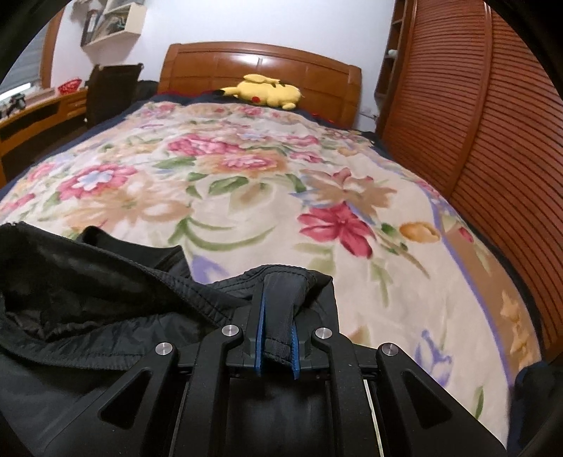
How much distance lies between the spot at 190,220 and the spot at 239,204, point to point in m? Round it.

around 0.09m

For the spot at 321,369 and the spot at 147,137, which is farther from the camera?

the spot at 147,137

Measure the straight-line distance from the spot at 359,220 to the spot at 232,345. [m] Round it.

around 0.35m

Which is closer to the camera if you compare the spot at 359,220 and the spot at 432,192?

the spot at 359,220

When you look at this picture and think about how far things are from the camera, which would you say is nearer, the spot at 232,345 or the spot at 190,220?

the spot at 232,345

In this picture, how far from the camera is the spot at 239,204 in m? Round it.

around 0.35m

